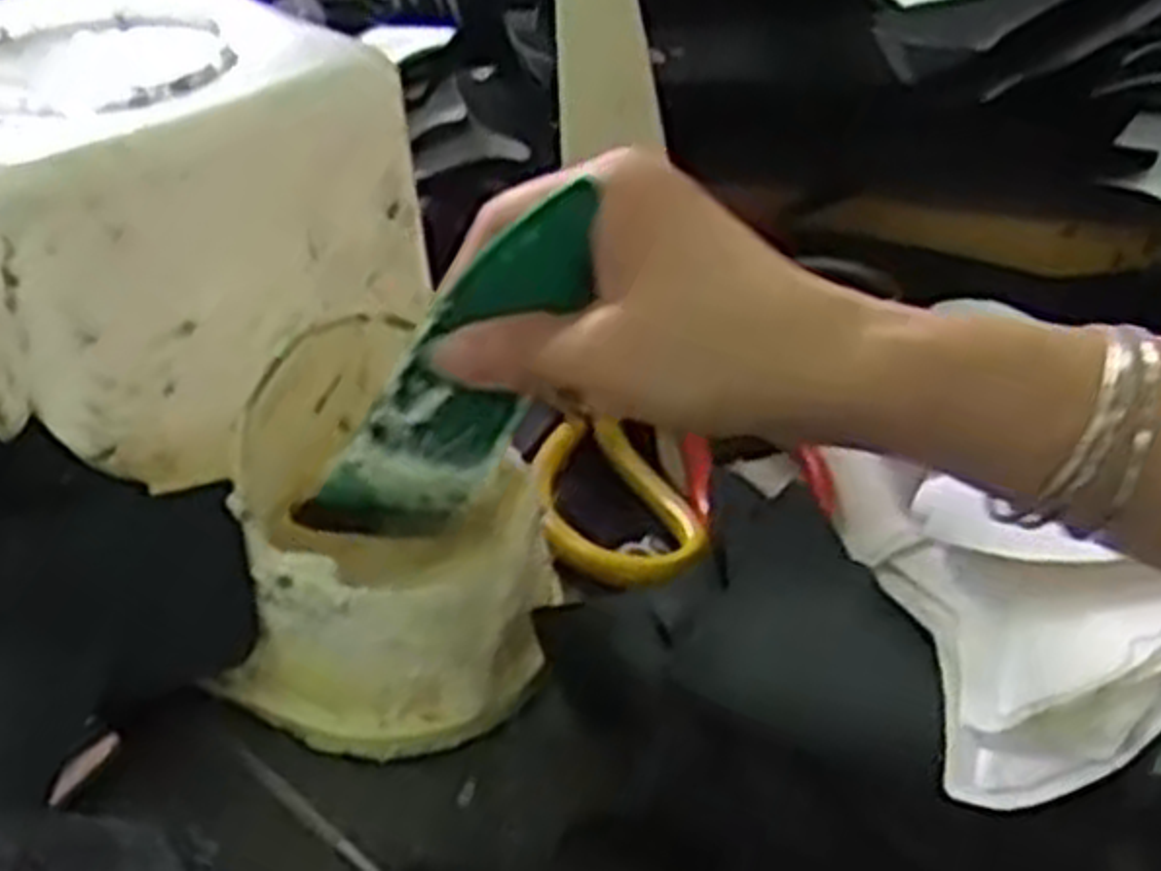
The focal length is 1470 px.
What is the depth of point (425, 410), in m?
0.41
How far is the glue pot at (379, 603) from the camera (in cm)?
44.8
